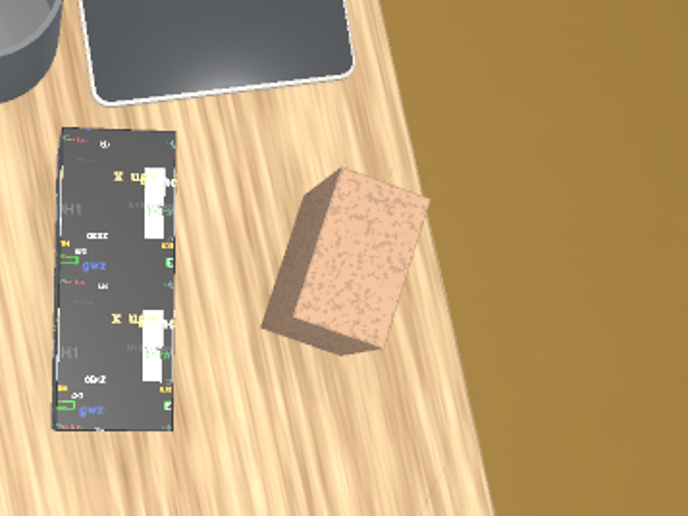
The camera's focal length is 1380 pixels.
From the lens, the phone @ (214, 29) is about 792 mm away.
Relative to the camera, the spot at pixel (149, 206) sits at a depth of 693 mm.
The image puts the box @ (345, 264) at a depth of 704 mm.
distance from the spot at pixel (409, 85) to the phone @ (214, 29) is roughly 843 mm
